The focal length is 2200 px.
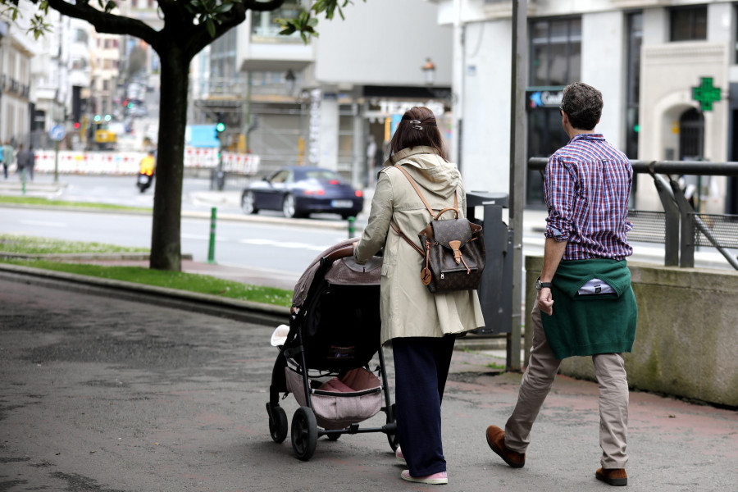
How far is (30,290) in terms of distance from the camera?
27.0m

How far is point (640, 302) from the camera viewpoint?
15.1 meters

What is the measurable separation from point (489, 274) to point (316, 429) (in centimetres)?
512

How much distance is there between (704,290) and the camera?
14.3 metres

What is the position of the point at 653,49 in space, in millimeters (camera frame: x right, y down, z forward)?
(8163, -5642, 63250)

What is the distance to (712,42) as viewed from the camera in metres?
61.0

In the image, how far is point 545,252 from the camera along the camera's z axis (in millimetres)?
10672

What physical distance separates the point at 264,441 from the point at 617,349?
2.54 metres

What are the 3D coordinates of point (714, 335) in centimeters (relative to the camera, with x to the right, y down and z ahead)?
(222, 58, 1417)

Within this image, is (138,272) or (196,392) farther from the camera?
(138,272)

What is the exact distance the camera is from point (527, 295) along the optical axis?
54.3ft

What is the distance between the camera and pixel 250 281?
29.5 m

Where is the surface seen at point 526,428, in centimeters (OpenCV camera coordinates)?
(79, 92, 1107)

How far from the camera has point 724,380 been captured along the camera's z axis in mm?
14141

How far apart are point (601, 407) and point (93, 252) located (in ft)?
86.0

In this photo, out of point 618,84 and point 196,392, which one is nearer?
point 196,392

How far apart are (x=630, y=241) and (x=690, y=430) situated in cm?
249

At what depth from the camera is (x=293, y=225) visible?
5634cm

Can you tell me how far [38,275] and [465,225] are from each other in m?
19.1

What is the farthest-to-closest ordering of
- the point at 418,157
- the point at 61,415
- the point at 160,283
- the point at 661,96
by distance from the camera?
the point at 661,96, the point at 160,283, the point at 61,415, the point at 418,157

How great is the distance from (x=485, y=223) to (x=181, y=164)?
1345 centimetres

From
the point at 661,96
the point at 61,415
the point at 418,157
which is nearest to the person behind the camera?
the point at 418,157
